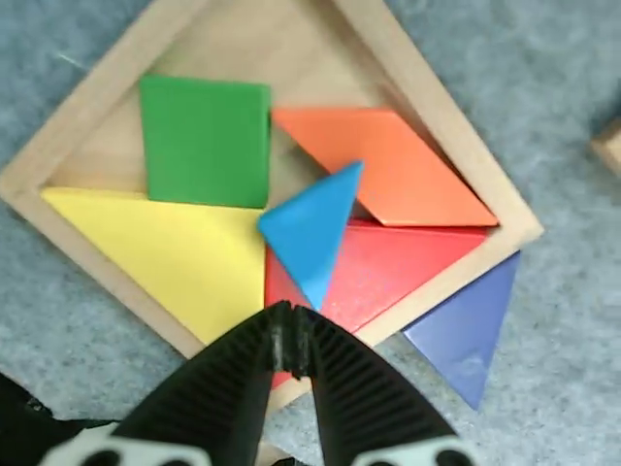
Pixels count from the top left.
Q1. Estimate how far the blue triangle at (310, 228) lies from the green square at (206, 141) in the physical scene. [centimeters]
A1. Approximately 3.9 centimeters.

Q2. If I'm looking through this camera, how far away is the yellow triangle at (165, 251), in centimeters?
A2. 13.7 centimeters.

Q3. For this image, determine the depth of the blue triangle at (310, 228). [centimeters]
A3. I'd say 12.4 centimeters.

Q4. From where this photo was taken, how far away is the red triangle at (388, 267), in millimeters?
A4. Estimated at 138 millimeters.

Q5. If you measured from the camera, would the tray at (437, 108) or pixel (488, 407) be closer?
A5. The nearer one is the tray at (437, 108).

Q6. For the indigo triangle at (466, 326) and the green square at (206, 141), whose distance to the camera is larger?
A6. The indigo triangle is the farther one.

